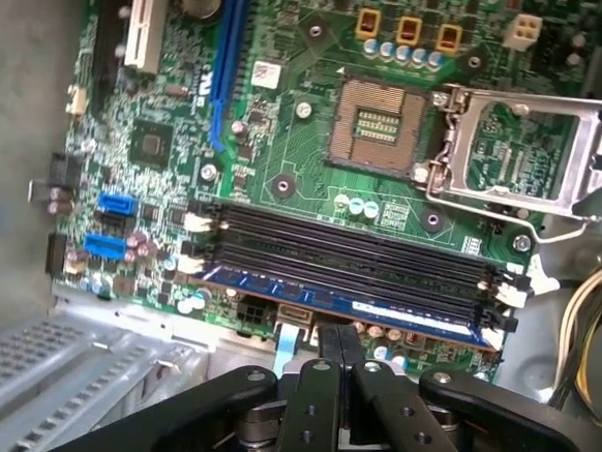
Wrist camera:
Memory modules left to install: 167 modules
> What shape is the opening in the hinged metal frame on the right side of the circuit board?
The opening is roughly rectangular.
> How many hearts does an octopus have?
An octopus has three hearts.
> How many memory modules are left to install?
There are 167 modules left to install.
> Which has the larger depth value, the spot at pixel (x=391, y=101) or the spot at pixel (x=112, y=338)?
The spot at pixel (x=112, y=338)
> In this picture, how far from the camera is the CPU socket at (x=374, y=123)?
8 in
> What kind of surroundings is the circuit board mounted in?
It is mounted inside a grey metal computer case.
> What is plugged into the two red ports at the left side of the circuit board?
Those ports are blue, not red, and look empty.
